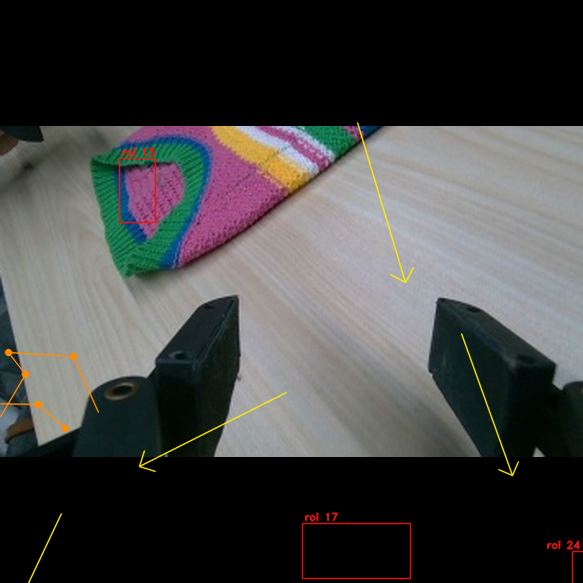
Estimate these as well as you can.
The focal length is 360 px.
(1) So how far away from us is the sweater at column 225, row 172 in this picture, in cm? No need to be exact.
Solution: 21 centimetres.
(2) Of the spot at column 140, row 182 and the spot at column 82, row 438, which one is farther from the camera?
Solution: The spot at column 140, row 182.
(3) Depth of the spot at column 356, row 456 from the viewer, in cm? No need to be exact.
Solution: 12 centimetres.
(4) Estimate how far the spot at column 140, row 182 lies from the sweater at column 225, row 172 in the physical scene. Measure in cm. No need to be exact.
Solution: 8 centimetres.
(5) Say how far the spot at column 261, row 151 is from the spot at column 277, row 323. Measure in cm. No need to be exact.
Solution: 11 centimetres.
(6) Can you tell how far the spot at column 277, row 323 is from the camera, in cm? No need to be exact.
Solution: 16 centimetres.
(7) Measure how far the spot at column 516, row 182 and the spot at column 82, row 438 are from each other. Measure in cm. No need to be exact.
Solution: 17 centimetres.
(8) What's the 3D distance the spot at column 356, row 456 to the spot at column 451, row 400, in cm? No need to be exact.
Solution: 5 centimetres.
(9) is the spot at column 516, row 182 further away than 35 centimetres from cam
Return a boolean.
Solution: False
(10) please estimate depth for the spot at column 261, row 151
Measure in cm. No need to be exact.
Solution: 21 centimetres.
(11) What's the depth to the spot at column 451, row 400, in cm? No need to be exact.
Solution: 9 centimetres.
